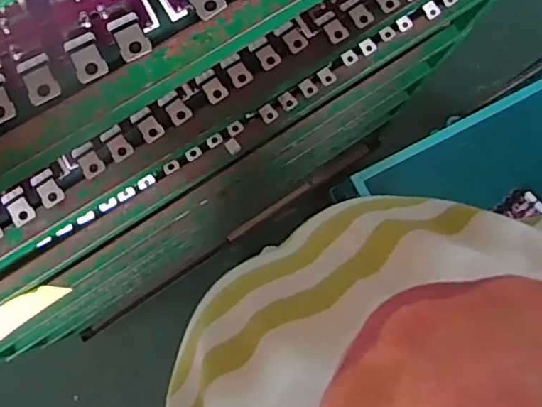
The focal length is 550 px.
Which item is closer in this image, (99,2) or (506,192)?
(99,2)

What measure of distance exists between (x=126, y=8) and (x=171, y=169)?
0.911 feet

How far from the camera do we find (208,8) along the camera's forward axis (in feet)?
0.89

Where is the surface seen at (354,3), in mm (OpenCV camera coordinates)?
(67, -163, 429)

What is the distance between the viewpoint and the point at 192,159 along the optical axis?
0.56m

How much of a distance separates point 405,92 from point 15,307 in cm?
72.4

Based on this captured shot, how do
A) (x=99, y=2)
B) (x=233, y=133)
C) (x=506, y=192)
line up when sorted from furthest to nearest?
(x=506, y=192), (x=233, y=133), (x=99, y=2)

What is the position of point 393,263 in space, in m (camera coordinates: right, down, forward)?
(0.065, 0.029, 0.304)

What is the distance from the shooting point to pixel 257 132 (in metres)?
0.56

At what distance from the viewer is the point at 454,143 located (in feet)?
3.81

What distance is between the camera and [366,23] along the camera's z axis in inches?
16.73

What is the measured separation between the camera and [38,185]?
402 millimetres

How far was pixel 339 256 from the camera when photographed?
1.090 feet

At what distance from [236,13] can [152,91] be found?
0.206 ft

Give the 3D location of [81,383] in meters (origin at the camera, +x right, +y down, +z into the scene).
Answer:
(-0.470, 0.431, 1.439)

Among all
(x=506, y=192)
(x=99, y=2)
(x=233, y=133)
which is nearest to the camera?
(x=99, y=2)

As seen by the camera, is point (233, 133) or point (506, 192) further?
point (506, 192)

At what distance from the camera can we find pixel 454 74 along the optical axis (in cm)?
151.9

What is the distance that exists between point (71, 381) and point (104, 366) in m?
0.09

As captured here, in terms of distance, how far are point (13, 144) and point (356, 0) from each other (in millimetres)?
287

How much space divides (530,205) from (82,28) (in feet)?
3.55

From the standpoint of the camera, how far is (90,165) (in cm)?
40.4
